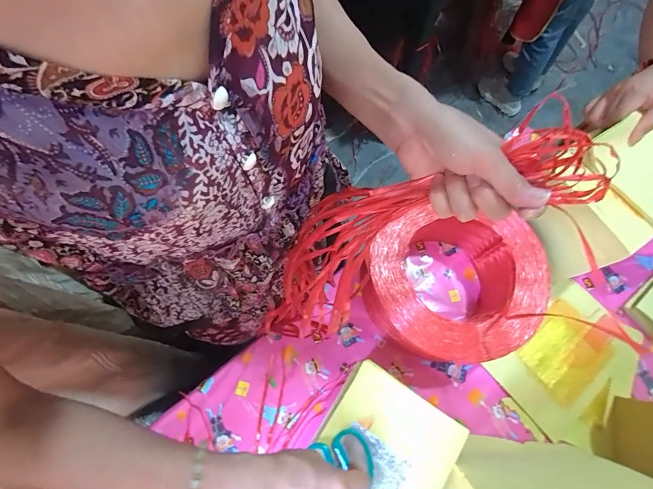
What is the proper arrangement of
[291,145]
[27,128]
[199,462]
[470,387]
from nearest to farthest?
[27,128], [291,145], [199,462], [470,387]

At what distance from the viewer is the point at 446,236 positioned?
2.043 feet

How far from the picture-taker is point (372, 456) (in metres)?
0.439

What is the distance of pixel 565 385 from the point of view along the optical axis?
1.837 feet

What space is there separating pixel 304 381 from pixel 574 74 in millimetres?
2066

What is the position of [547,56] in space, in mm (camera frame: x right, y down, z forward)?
(870, -743, 1357)

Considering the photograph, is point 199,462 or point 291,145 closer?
point 291,145

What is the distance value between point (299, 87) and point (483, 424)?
0.573 m

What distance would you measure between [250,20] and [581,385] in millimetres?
689

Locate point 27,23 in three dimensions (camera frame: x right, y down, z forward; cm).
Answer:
(-11.1, -8.2, 13.3)

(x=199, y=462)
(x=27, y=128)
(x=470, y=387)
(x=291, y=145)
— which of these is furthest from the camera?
(x=470, y=387)

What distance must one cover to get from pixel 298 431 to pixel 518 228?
0.464 metres

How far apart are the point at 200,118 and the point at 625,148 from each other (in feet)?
1.868

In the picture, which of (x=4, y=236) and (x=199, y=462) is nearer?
(x=4, y=236)

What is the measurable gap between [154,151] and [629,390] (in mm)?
753

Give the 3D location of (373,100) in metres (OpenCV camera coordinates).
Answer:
(0.042, -0.126, 0.305)

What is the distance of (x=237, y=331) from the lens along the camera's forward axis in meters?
0.500

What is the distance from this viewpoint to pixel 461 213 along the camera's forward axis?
28.5 cm

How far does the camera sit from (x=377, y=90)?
30.5 centimetres

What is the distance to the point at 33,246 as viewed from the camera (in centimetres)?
22.1

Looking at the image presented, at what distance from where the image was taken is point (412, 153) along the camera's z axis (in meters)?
0.288

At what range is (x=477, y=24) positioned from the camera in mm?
1529

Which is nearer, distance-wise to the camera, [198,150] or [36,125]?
[36,125]
